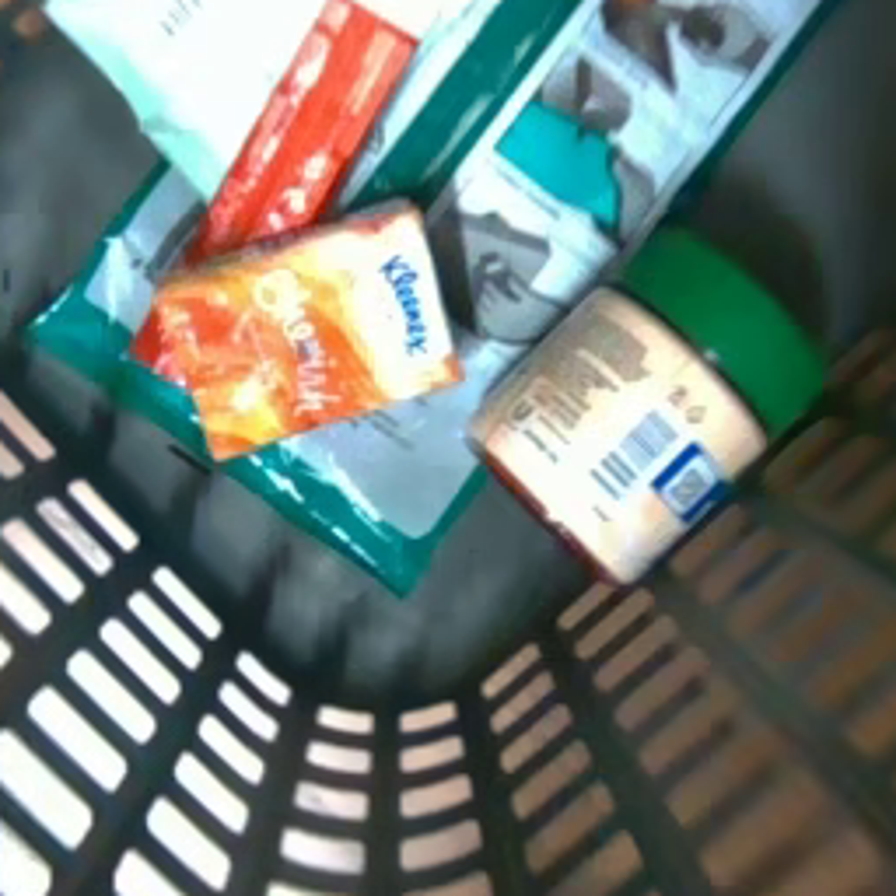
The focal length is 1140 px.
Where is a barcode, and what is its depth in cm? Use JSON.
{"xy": [631, 460], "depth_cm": 29.4}
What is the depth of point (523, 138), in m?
0.340
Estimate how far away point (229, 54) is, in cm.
31.8
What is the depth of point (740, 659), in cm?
26.2
